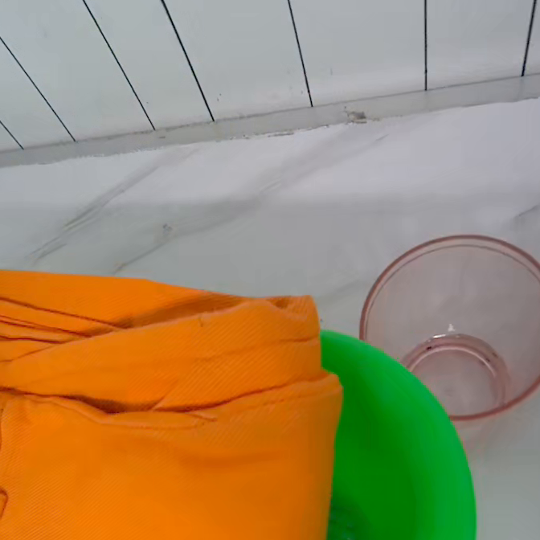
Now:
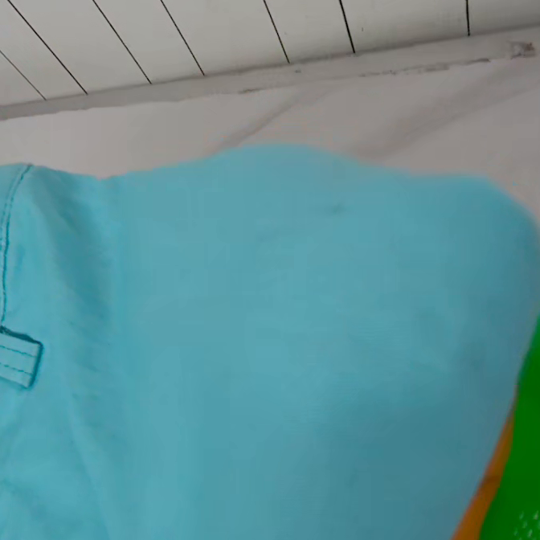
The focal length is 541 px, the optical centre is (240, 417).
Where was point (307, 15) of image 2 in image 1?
[165, 87]
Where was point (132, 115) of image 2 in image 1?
[4, 179]
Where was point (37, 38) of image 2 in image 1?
out of view
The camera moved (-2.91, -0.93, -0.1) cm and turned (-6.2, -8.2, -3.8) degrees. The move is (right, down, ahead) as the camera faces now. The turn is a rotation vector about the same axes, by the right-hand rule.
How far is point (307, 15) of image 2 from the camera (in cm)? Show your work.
In image 1: (165, 87)
Lens distortion: small, but non-square pixels can throw off triangulation
Depth ≈ 36.9 cm
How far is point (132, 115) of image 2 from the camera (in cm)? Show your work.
In image 1: (4, 179)
Lens distortion: small, but non-square pixels can throw off triangulation
Depth ≈ 47.2 cm
